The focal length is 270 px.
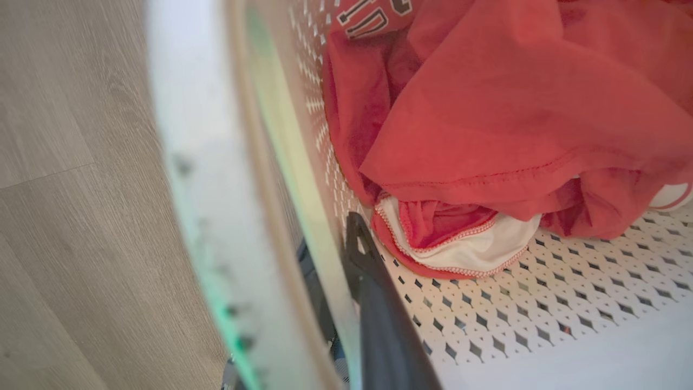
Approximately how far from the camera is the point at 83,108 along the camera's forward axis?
0.344 metres

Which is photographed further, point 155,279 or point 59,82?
point 155,279

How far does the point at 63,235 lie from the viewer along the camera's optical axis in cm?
38.6

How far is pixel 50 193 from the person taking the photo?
36.7 cm

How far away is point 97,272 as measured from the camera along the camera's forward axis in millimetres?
408

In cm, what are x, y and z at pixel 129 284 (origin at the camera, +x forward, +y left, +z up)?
(42.1, 35.1, -16.1)

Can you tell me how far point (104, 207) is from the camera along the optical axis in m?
0.383

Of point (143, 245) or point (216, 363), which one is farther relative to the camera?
point (216, 363)

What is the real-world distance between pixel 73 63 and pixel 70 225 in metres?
0.234

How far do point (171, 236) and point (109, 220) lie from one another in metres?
0.091

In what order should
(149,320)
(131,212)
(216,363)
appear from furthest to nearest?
1. (216,363)
2. (149,320)
3. (131,212)

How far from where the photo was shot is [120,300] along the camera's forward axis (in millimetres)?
426

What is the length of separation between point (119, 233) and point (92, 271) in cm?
8.6

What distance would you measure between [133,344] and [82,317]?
0.312 feet

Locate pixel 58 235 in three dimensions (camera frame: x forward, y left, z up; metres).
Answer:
(0.385, 0.437, -0.077)

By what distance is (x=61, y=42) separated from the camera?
0.320 metres

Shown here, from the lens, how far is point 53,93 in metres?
0.335

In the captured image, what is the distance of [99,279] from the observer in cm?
41.1

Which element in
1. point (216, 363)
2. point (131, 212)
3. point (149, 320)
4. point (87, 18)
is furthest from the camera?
point (216, 363)

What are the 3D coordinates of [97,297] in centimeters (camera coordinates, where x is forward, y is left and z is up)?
(41.9, 40.8, -18.4)

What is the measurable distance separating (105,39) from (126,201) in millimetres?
220

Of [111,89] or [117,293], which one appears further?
[117,293]

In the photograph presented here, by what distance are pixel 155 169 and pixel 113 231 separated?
0.123m
